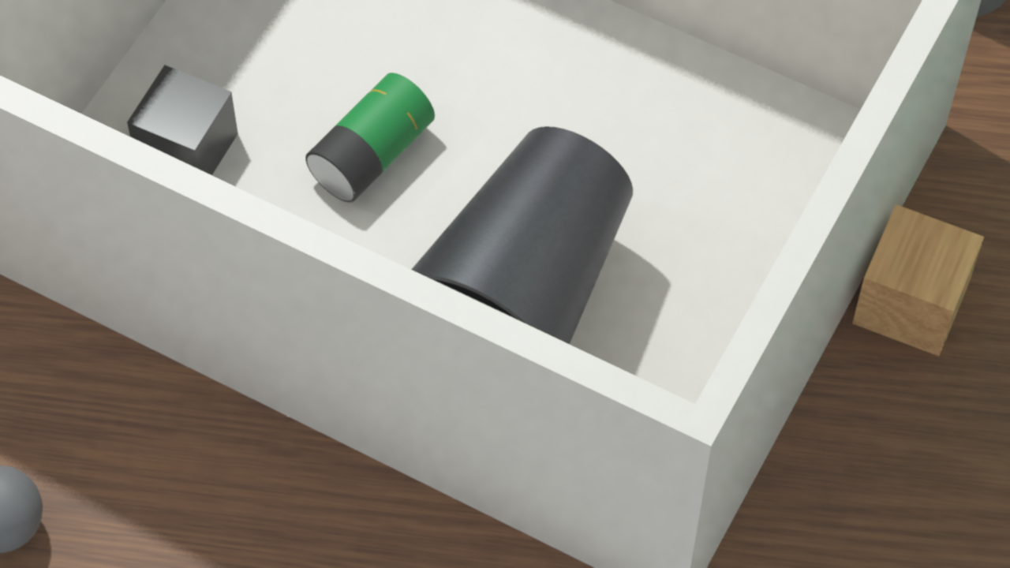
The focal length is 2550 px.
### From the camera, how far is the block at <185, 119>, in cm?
124.1 cm.

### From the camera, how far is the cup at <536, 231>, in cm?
116.3 cm.

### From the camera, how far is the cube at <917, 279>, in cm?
119.4 cm.

